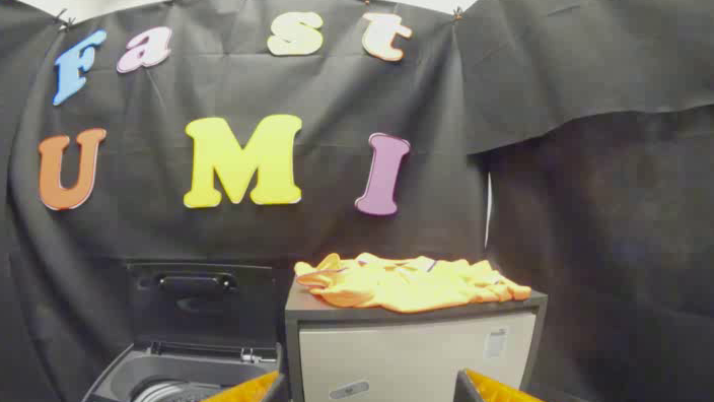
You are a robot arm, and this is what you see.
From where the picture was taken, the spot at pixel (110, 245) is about 83 cm away.
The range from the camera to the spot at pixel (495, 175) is 96 cm.
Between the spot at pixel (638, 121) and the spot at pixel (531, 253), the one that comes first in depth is the spot at pixel (638, 121).
